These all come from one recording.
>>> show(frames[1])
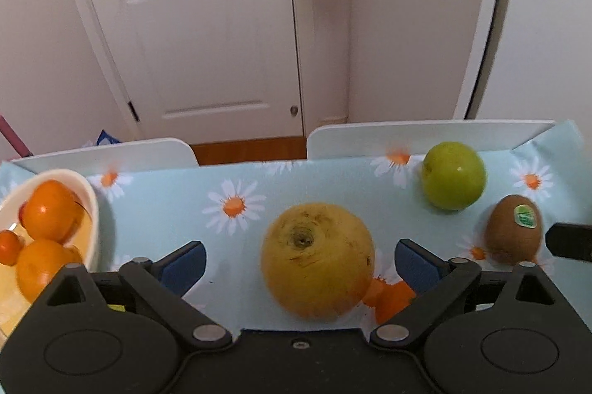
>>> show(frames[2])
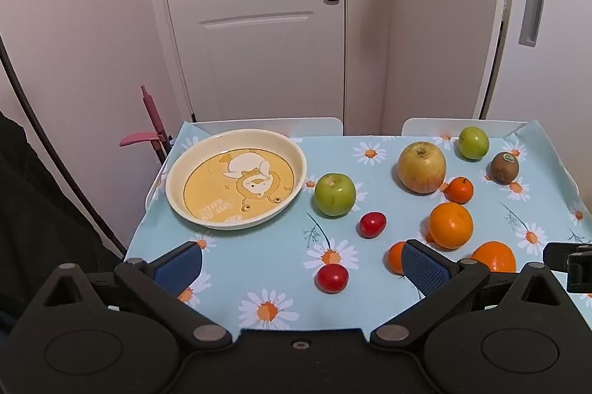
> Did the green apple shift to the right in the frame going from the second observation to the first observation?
yes
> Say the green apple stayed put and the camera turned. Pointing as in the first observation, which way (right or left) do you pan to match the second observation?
right
